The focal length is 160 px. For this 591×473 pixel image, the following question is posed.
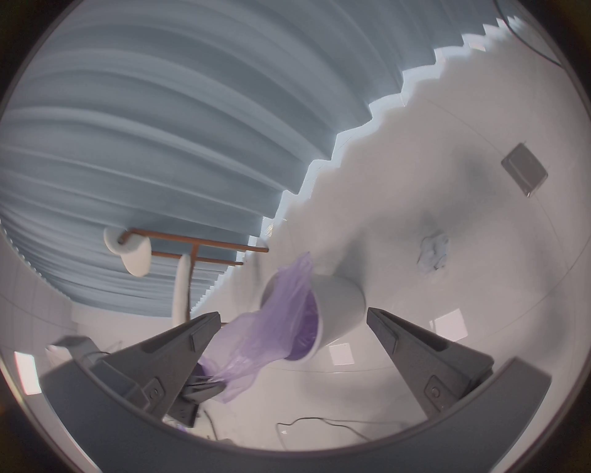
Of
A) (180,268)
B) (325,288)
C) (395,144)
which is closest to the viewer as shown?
(325,288)

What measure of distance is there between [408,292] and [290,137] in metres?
0.630

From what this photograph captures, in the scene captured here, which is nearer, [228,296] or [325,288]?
[325,288]

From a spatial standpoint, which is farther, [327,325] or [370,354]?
[370,354]

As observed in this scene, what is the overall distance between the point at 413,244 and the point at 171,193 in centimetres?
93.6

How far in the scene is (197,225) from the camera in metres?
0.808

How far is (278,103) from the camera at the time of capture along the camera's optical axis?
413mm

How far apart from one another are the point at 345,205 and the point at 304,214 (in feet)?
0.690

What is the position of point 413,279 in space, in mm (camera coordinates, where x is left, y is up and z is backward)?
(-302, -109, -342)

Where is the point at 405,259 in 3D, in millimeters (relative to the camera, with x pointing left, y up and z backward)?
(-293, -58, -370)

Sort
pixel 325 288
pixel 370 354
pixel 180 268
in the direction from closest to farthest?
pixel 325 288
pixel 370 354
pixel 180 268

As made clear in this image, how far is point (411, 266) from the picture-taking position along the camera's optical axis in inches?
13.92

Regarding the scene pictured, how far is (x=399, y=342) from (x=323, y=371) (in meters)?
0.593

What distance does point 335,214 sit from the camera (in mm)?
579

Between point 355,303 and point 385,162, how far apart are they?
44.5cm

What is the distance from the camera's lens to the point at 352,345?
16.57 inches

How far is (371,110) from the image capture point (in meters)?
0.469

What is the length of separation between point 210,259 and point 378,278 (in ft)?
3.218

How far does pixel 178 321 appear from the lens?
0.471 m

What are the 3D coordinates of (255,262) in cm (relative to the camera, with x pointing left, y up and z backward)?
(24.4, -15.6, -97.2)

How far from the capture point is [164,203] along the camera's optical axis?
0.589m

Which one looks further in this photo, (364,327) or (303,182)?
(303,182)

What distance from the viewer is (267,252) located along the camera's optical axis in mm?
887
